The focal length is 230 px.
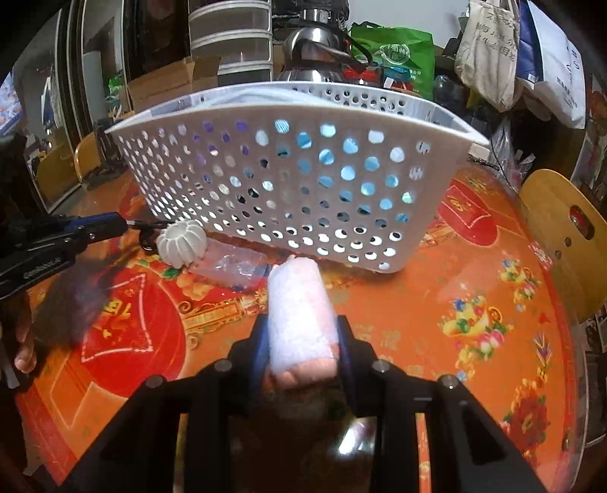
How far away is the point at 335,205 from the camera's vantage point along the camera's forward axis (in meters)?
0.13

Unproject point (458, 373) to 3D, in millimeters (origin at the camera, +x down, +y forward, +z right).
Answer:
(79, 121, 111)

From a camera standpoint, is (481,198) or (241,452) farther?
(481,198)

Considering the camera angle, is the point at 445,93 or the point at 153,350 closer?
the point at 153,350

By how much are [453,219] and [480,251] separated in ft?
0.19

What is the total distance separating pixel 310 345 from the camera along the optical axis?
9.4cm

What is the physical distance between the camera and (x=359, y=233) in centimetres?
14.4

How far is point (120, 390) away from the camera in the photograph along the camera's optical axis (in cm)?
11.1

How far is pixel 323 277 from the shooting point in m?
0.18

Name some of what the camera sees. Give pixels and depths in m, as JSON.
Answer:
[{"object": "basket", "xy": [304, 152], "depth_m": 0.110}, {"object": "rolled white towel", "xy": [300, 303], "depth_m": 0.117}]

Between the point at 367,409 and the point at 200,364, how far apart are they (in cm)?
11.5

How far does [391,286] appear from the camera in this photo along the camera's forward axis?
17.5 centimetres

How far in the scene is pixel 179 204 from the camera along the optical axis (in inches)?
7.19

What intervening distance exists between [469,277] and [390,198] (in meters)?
0.14

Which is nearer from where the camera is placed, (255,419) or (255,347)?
(255,347)

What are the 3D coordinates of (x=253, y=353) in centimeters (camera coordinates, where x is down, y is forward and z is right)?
(3.6, 8.5, -1.8)

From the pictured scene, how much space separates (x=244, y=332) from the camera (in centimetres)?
15.1

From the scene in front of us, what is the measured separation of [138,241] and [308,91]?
0.28 meters
